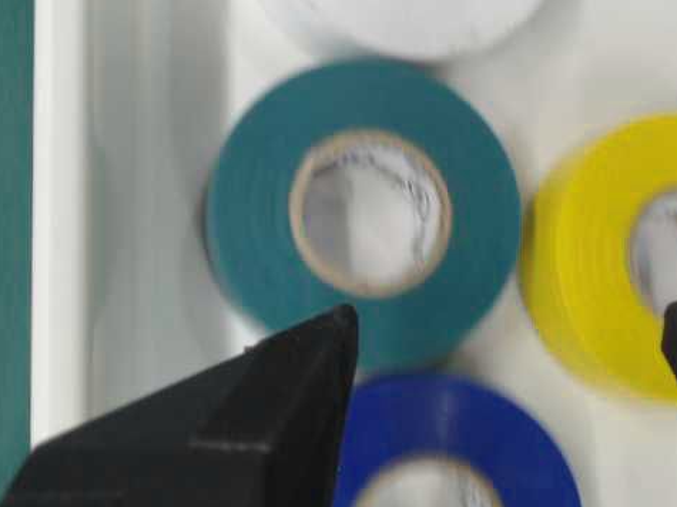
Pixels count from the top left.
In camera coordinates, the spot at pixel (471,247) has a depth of 21.4cm.
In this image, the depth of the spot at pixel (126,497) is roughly 7.8cm.
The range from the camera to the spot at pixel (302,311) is 20.1cm.
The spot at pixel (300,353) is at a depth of 12.0cm.
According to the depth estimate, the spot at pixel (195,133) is 22.0cm from the camera.
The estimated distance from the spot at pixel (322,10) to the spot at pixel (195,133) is 4.1cm.
